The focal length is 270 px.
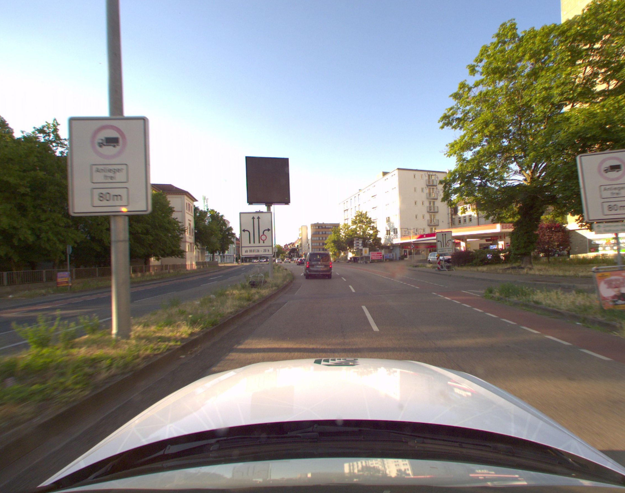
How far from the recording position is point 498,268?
18.8 m

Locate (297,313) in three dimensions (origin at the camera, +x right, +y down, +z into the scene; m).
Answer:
(-0.38, 1.79, 7.22)

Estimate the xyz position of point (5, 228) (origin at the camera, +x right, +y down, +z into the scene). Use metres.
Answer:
(-17.89, -1.00, 17.26)

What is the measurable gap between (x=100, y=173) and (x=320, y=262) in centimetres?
1427

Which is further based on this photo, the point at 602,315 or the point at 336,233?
the point at 336,233

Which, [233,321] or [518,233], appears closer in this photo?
[233,321]

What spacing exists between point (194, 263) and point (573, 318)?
52801 mm

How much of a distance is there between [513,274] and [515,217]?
7.34 meters

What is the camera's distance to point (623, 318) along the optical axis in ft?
16.1

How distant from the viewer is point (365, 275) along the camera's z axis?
20.8 metres

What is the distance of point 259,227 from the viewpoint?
41.6 feet

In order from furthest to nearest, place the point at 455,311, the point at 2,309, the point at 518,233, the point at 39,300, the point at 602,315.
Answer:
the point at 518,233 → the point at 39,300 → the point at 2,309 → the point at 455,311 → the point at 602,315

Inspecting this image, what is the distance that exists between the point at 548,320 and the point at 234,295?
8.64 m

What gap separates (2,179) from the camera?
18296 millimetres

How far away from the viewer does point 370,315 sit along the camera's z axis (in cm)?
670

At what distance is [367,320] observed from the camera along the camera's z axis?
632 centimetres

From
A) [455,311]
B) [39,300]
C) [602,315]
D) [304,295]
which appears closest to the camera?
[602,315]

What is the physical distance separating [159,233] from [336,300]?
82.0 feet

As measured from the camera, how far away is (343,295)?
10.5 metres

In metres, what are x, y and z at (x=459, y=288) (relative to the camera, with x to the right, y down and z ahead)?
(6.73, 1.87, 11.76)

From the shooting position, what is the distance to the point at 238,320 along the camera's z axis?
660cm

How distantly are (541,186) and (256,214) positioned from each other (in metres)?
18.0
